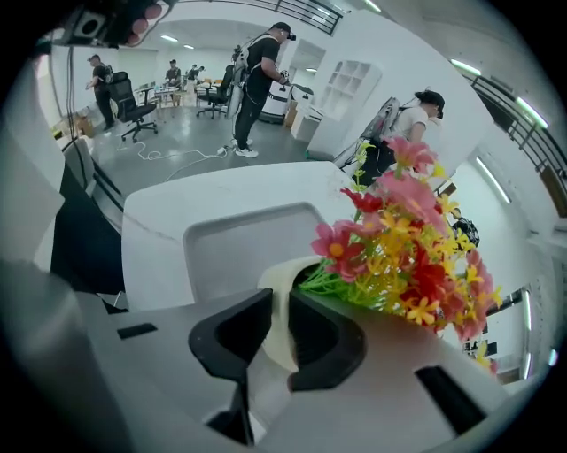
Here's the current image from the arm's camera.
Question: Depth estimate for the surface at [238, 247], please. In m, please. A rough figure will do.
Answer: about 0.21 meters

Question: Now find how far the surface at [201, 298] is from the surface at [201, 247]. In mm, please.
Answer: about 78 millimeters

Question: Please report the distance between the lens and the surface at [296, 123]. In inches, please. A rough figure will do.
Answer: about 96 inches

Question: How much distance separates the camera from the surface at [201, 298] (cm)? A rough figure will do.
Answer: about 16 centimeters

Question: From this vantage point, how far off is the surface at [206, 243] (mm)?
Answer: about 198 millimeters

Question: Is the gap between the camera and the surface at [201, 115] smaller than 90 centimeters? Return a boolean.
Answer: false

